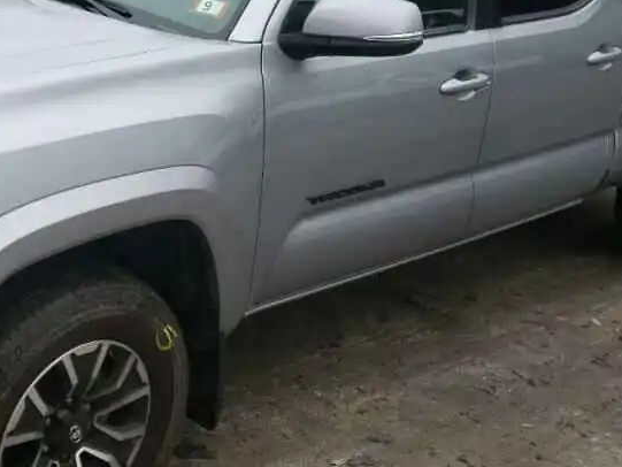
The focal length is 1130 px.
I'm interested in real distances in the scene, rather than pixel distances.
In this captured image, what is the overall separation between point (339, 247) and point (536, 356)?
1.43m

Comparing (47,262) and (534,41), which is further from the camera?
(534,41)

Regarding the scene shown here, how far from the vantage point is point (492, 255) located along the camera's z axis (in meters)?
5.88

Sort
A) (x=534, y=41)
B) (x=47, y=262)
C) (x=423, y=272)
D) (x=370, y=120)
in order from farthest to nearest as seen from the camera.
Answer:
1. (x=423, y=272)
2. (x=534, y=41)
3. (x=370, y=120)
4. (x=47, y=262)

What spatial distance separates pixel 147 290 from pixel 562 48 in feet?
7.08

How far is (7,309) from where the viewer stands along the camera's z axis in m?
2.73

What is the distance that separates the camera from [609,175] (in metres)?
5.04

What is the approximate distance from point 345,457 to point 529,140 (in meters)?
1.43

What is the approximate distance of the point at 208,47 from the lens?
122 inches

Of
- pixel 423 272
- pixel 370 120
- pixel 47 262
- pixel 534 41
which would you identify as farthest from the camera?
pixel 423 272

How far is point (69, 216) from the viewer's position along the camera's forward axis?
265 centimetres

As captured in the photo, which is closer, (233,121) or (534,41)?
(233,121)

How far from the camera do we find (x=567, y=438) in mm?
4134

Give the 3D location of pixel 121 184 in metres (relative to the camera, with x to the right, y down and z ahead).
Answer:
(-0.47, -0.12, 2.77)

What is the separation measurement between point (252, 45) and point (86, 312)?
2.96ft

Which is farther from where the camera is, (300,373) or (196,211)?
(300,373)

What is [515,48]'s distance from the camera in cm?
418

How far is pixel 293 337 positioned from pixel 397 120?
1287 mm

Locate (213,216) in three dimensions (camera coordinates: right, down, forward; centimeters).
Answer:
(-27, -5, 307)

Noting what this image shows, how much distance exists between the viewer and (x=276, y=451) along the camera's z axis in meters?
3.77

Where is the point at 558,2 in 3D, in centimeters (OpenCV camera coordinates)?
(95, -90, 447)

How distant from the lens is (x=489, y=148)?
4196 millimetres

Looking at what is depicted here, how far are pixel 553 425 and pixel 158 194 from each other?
1997 mm
